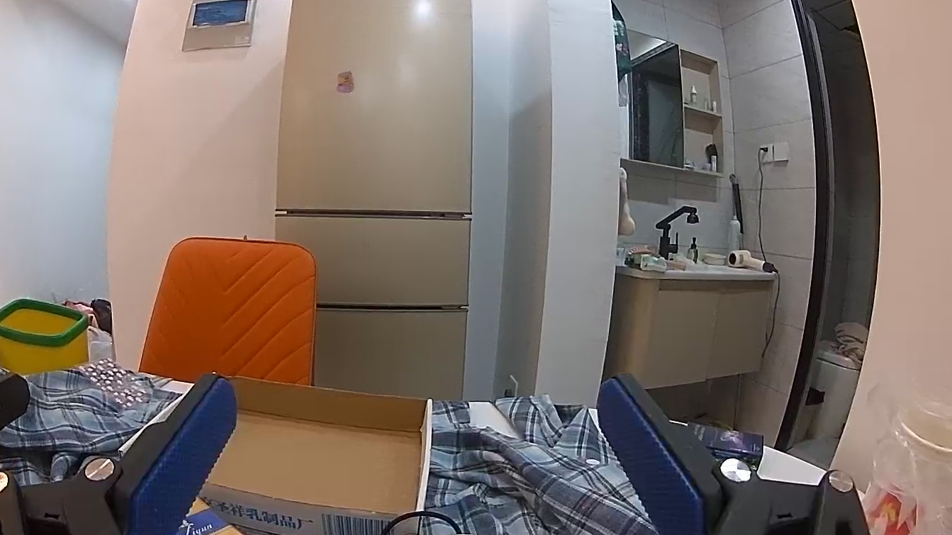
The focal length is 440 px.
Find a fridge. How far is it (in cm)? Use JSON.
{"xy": [376, 96], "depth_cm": 109.8}
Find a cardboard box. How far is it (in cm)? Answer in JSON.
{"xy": [313, 464], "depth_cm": 35.0}
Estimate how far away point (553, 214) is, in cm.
123.4
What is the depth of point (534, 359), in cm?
130.3
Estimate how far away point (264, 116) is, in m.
1.561
